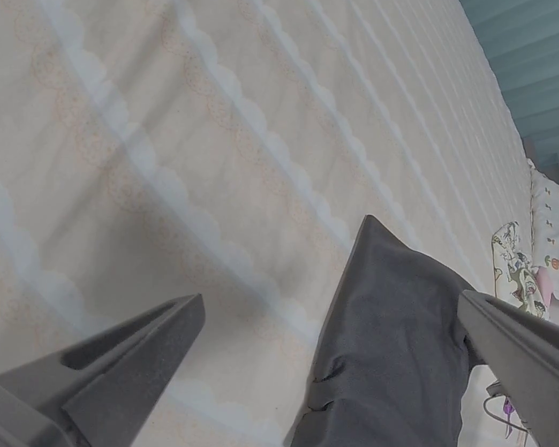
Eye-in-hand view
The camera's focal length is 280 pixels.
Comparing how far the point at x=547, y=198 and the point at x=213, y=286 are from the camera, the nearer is the point at x=213, y=286.
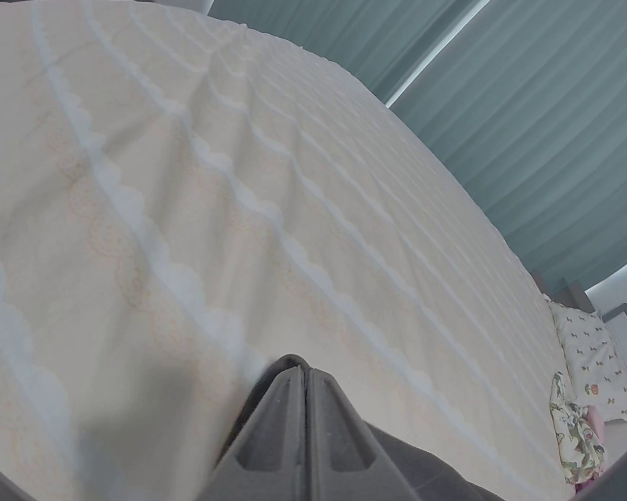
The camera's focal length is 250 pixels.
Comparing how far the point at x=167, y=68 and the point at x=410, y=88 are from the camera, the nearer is the point at x=167, y=68.
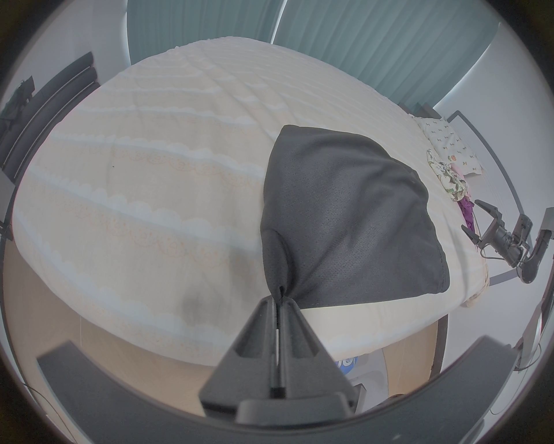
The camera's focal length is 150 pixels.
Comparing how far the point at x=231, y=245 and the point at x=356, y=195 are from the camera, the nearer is the point at x=231, y=245.
